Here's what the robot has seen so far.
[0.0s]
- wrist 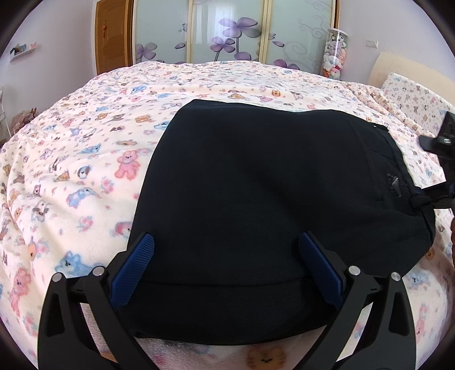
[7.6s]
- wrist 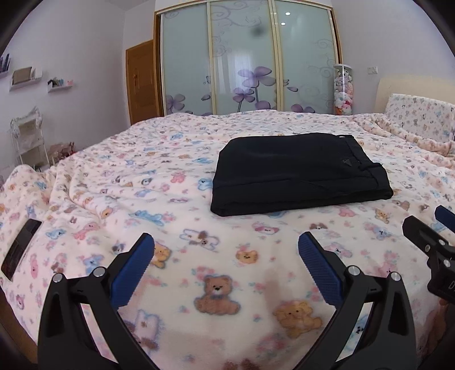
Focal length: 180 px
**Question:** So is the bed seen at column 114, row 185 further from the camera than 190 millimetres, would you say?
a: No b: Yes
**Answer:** b: Yes

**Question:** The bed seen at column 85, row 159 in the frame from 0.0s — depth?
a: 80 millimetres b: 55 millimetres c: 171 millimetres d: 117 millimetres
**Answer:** c: 171 millimetres

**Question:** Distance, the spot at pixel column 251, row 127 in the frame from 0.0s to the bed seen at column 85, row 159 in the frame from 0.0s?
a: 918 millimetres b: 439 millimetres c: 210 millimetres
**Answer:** c: 210 millimetres

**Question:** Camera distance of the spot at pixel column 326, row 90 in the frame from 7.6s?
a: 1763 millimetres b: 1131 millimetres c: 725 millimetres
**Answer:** a: 1763 millimetres

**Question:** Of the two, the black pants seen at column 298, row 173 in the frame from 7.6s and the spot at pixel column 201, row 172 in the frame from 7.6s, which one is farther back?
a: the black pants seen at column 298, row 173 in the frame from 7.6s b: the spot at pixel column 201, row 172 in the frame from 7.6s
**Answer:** b: the spot at pixel column 201, row 172 in the frame from 7.6s

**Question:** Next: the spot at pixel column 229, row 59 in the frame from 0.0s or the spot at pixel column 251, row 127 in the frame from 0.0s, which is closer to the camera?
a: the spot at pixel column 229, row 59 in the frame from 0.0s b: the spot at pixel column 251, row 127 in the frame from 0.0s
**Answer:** b: the spot at pixel column 251, row 127 in the frame from 0.0s

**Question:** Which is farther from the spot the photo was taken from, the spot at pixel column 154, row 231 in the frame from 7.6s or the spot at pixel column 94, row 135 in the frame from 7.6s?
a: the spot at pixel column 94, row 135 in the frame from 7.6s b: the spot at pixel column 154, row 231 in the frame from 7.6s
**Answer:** a: the spot at pixel column 94, row 135 in the frame from 7.6s

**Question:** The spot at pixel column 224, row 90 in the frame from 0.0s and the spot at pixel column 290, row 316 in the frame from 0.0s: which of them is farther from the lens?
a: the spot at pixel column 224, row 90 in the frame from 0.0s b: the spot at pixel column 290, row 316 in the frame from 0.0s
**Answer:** a: the spot at pixel column 224, row 90 in the frame from 0.0s

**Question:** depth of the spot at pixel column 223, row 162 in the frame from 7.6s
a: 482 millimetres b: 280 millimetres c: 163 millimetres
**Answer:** b: 280 millimetres

